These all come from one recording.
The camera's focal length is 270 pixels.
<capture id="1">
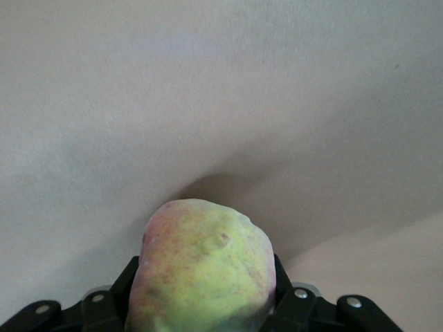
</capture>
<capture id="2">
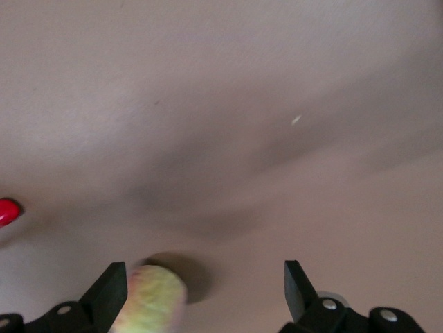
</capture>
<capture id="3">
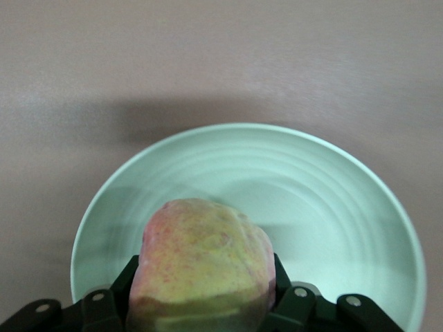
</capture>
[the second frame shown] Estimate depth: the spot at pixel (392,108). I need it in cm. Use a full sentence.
The spot at pixel (392,108) has a depth from the camera of 20.9 centimeters.
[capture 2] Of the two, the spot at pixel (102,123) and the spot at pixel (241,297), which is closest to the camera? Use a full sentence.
In the comparison between the spot at pixel (102,123) and the spot at pixel (241,297), the closer to the camera is the spot at pixel (102,123).
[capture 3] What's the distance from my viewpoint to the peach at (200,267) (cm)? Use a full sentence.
Seen from the camera, the peach at (200,267) lies at a depth of 10.3 centimeters.
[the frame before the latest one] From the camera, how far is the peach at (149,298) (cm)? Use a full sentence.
From the lens, the peach at (149,298) is about 26.1 centimeters away.
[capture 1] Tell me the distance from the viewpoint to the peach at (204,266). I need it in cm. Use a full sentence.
The distance from the camera to the peach at (204,266) is 10.4 centimeters.
